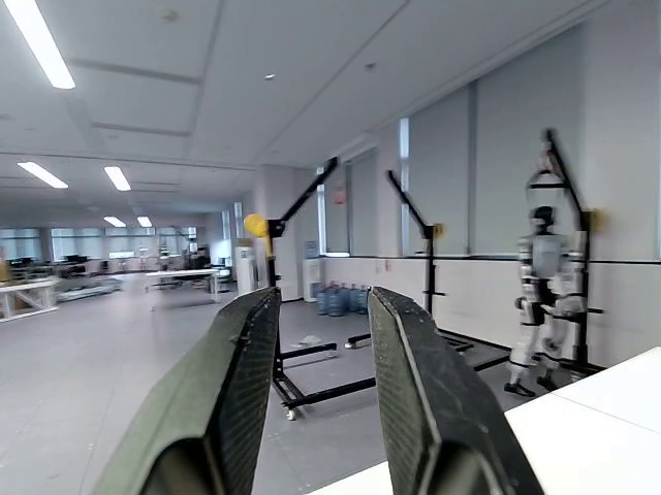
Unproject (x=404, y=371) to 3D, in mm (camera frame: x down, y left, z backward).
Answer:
(20, -15, -62)

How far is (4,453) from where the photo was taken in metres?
1.662

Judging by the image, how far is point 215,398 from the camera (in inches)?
2.16

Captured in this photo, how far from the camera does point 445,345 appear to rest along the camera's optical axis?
0.218 ft

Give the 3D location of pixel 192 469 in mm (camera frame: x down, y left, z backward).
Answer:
(33, 23, -52)

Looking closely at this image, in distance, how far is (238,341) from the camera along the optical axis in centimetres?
6.6

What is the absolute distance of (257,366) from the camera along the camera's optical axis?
0.231ft

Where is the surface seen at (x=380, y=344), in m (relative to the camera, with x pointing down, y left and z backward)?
(0.019, -0.013, -0.080)

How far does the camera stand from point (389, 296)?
0.090 metres

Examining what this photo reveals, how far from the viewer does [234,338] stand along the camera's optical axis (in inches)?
2.62

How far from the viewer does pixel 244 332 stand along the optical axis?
68 millimetres

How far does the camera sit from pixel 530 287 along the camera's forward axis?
5.840ft
